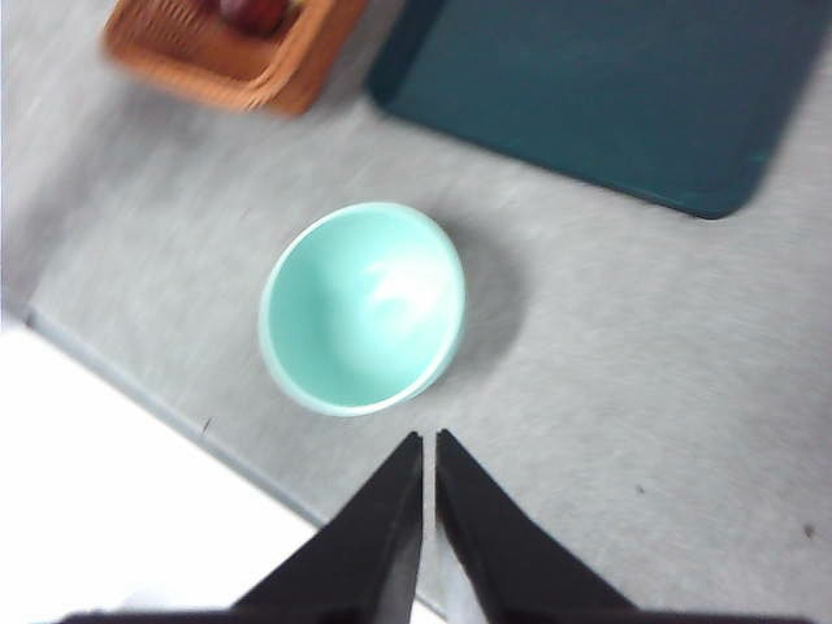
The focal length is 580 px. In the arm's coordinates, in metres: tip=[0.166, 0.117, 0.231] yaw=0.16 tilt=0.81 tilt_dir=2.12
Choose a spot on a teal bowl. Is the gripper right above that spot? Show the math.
Teal bowl: pixel (362, 308)
Where the gripper would land: (574, 502)
Gap right in the image ≈ -0.124 m
Gap up in the image ≈ 0.119 m
Image right, in the arm's axes = (cos(yaw), sin(yaw)) = (cos(0.16), sin(0.16)) = (0.987, 0.159)
Image up, in the arm's axes = (-sin(yaw), cos(yaw)) = (-0.159, 0.987)
Move = gap right × image right + gap up × image up = -0.124 × (0.987, 0.159) + 0.119 × (-0.159, 0.987) = (-0.141, 0.098) m
Target = tip + move = (0.166, 0.117) + (-0.141, 0.098) = (0.025, 0.215) m
Distance to move = √((-0.141)² + 0.098²) = 0.172 m
Lined up (within 0.02 m)? 0.172 ≥ 0.02, so no
